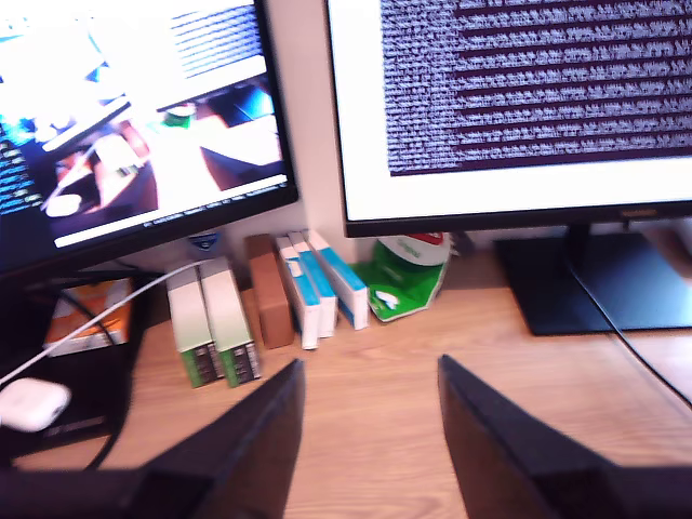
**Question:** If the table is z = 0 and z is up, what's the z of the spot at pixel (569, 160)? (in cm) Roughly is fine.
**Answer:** 17 cm

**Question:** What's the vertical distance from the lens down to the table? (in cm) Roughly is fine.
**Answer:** 35 cm

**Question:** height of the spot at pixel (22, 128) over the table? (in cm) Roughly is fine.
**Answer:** 25 cm

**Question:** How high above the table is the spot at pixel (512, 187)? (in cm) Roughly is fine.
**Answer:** 15 cm

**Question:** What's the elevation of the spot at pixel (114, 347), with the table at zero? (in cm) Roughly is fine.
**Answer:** 3 cm

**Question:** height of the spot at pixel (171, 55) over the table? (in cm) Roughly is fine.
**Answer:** 28 cm

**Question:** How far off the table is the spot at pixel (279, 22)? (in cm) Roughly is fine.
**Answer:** 29 cm

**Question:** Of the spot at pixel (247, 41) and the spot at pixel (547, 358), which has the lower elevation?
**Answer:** The spot at pixel (547, 358)

